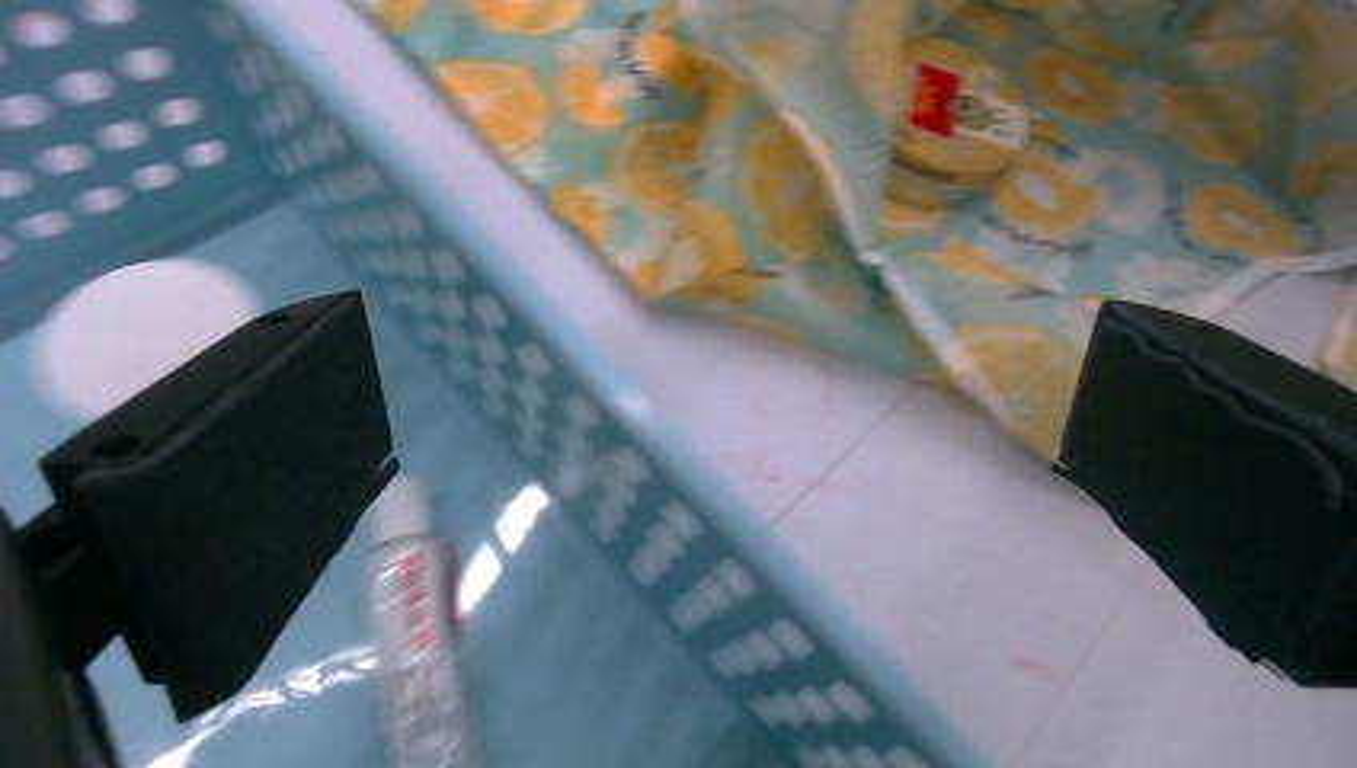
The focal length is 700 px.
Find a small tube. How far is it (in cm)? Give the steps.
Location: (414, 625)
Edges: (375, 630), (454, 620)
Size in the image = √((454 − 375)² + (630 − 620)²) = 80 px
Real size ≈ 1.8 cm
Distance from the camera = focal length × real size ÷ size in the image = 700 × 1.8 ÷ 80 = 15.8 cm
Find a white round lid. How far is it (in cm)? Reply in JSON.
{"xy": [139, 331], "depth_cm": 14.7}
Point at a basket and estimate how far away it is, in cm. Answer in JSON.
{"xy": [529, 398], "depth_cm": 16.2}
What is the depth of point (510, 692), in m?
0.178
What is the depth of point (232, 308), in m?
0.152
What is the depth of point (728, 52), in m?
0.214
